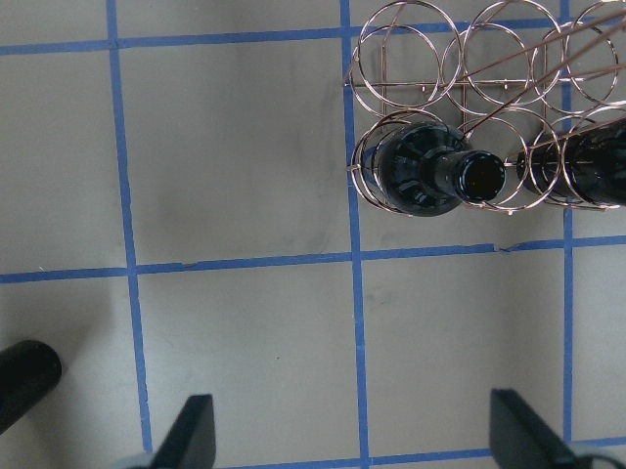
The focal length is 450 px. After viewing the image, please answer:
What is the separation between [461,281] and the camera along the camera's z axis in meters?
0.502

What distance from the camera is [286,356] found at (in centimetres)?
50.3

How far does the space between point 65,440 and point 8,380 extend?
0.445ft

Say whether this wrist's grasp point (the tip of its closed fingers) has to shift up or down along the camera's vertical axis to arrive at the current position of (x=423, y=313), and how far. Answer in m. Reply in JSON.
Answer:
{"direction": "down", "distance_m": 0.031}

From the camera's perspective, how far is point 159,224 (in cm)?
48.5

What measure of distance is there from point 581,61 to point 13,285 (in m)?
0.660

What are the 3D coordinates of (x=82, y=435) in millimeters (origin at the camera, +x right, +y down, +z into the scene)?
(-265, 229, 505)

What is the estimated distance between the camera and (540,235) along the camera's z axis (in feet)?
1.640

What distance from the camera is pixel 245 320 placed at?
498 millimetres

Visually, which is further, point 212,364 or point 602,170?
point 212,364

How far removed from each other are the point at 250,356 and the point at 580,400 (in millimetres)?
382

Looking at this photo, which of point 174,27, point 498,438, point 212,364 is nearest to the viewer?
point 498,438

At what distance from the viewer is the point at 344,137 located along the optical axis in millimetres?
483

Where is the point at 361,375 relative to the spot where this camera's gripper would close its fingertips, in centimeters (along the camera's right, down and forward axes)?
(3.7, 10.2, 34.8)

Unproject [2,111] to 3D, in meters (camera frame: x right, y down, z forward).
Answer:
(-0.330, -0.125, 0.469)

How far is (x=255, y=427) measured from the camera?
1.672ft

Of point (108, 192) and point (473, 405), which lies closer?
point (108, 192)

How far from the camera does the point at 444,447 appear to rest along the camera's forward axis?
1.703ft

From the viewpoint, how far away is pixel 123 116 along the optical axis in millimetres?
473

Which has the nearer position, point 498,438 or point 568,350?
point 498,438

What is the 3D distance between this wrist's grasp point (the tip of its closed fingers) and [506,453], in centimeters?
5.2

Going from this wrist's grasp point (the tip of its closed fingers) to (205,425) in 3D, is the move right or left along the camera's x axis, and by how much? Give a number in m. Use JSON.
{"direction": "left", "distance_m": 0.044}

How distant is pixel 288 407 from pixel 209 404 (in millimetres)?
394

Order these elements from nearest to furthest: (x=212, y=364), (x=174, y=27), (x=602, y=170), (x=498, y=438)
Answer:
(x=498, y=438)
(x=602, y=170)
(x=174, y=27)
(x=212, y=364)

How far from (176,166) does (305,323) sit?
0.220 metres

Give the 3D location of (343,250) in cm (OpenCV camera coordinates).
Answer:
(2.7, 2.1, 49.4)

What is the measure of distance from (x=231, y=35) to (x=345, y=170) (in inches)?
7.23
